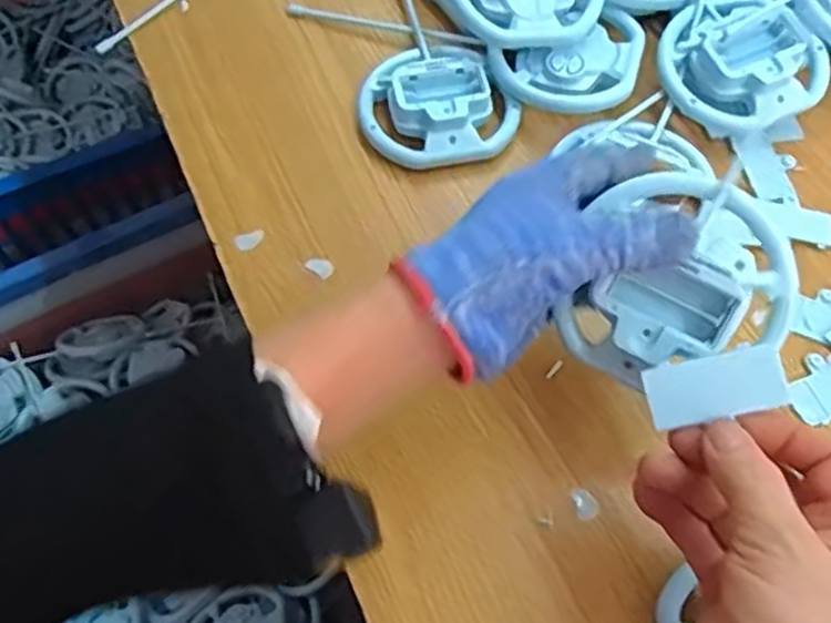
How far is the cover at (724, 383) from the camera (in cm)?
30.9
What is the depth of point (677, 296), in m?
0.333
